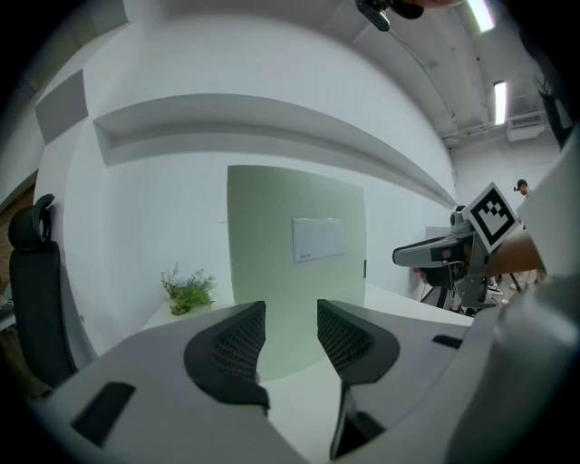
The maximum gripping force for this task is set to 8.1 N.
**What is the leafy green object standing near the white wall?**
A plant

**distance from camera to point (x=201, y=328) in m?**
0.062 meters

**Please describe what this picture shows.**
A wide-angle view from a gripper with two dark fingers shows a pale upright panel in a white room, with other objects and equipment on either side.

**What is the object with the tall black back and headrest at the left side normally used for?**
Sitting

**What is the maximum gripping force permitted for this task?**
The maximum gripping force is 8.1 N.

